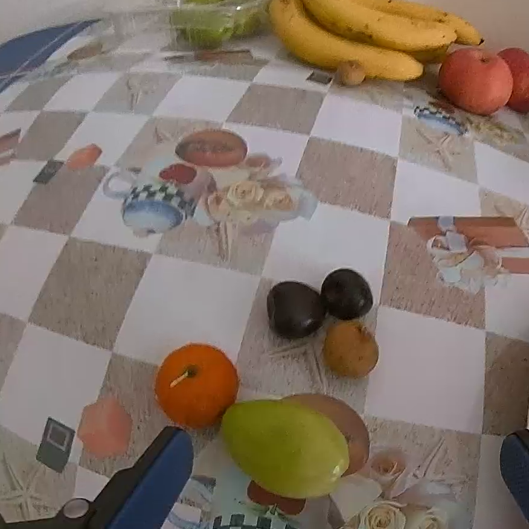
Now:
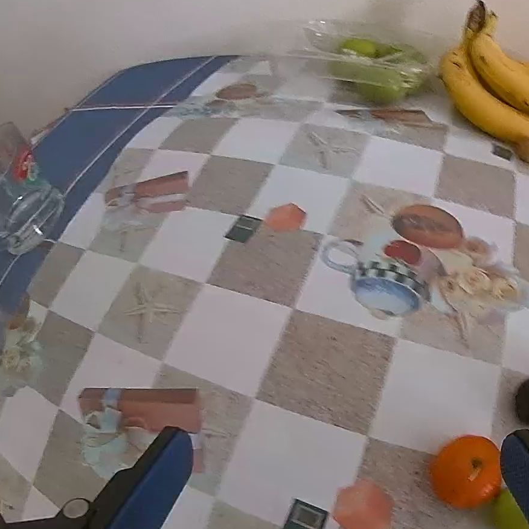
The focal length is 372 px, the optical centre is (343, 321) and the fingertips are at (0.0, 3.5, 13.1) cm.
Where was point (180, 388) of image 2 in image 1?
out of view
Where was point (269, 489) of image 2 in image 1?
[32, 409]
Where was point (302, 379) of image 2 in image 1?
[65, 300]
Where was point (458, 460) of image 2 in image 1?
[174, 368]
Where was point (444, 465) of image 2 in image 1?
[163, 376]
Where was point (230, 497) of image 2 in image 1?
[3, 419]
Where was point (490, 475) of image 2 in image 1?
[206, 384]
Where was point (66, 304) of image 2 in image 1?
out of view
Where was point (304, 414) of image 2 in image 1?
[62, 333]
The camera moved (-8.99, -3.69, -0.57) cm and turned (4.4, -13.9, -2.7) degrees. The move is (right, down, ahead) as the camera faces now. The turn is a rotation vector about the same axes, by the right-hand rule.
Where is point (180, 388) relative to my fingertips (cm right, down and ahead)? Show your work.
In image 1: out of view, so can't triangulate
Depth ≈ 20.4 cm
Right of the camera ≈ -9.7 cm
Down from the camera ≈ 4.0 cm
Offset = (right, down, depth) − fingertips = (-9.7, 4.0, 20.4) − (0.0, 3.5, 13.1) = (-9.7, 0.5, 7.3) cm
Would the fingertips close on that exact spot? no
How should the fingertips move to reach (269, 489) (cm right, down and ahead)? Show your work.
In image 1: (32, 409)
Lens distortion: too large to triangulate
Depth ≈ 17.8 cm
Right of the camera ≈ -3.9 cm
Down from the camera ≈ 8.8 cm
Offset = (right, down, depth) − fingertips = (-3.9, 8.8, 17.8) − (0.0, 3.5, 13.1) = (-3.9, 5.3, 4.7) cm
Would the fingertips close on that exact spot? no
